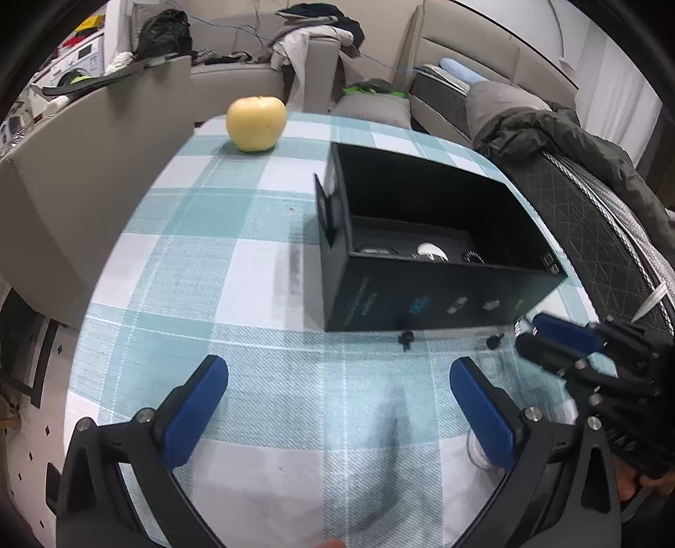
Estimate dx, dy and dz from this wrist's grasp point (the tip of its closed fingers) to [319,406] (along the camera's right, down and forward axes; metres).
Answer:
(-0.009, 0.032, 0.003)

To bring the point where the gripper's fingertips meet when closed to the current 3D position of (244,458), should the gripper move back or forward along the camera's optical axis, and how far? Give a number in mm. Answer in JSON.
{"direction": "back", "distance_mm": 22}

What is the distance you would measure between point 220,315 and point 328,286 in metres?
0.072

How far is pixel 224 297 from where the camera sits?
16.2 cm

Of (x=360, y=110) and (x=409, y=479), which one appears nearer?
(x=409, y=479)

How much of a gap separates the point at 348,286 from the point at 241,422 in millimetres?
93

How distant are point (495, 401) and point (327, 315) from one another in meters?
0.104

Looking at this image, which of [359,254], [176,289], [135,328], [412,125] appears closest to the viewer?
[359,254]

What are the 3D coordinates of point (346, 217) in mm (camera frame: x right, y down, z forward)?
(4, -32, 118)

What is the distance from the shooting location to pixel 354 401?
0.456 feet

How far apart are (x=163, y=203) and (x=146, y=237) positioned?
47mm

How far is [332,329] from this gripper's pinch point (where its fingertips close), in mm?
30

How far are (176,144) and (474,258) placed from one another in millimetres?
439

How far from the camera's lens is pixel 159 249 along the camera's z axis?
17.4 cm

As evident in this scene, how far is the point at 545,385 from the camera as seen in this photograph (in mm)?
161

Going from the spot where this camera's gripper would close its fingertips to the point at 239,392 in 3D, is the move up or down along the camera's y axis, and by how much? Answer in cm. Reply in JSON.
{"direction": "down", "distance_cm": 2.4}

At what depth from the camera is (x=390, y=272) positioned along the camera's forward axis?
0.380ft

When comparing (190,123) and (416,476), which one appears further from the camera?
(190,123)

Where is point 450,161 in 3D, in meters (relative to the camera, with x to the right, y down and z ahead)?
(0.198, -0.219, 0.383)

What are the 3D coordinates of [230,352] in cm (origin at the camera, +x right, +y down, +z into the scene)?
(-6.3, 3.9, 14.2)

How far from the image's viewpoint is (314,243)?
20.4 cm

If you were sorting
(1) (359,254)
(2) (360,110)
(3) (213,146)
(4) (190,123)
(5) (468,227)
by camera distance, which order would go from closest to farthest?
1. (1) (359,254)
2. (5) (468,227)
3. (3) (213,146)
4. (4) (190,123)
5. (2) (360,110)

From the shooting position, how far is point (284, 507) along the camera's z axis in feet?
0.314

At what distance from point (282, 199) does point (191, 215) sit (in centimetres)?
8.8

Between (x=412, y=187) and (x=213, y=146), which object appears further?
(x=213, y=146)

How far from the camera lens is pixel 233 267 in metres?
0.177

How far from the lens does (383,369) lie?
154mm
